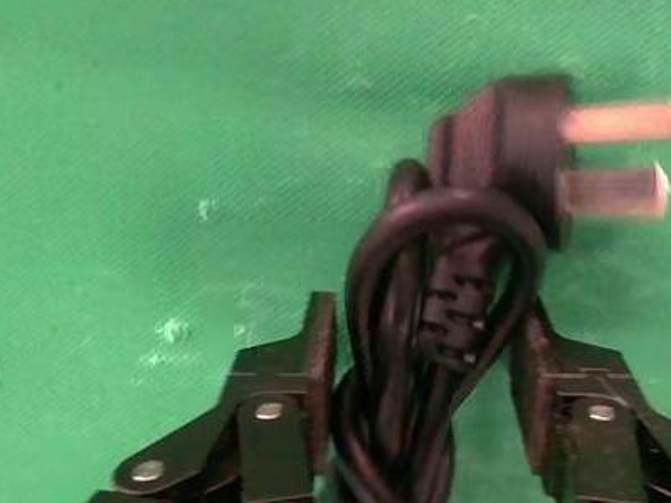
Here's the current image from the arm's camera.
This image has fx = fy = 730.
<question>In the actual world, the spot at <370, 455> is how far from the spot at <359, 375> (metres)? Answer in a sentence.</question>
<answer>The actual distance between the spot at <370, 455> and the spot at <359, 375> is close to 0.017 m.</answer>
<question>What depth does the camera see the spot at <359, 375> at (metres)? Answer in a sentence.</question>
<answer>The distance from the camera to the spot at <359, 375> is 0.151 m.</answer>
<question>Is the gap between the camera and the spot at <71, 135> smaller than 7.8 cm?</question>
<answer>No</answer>
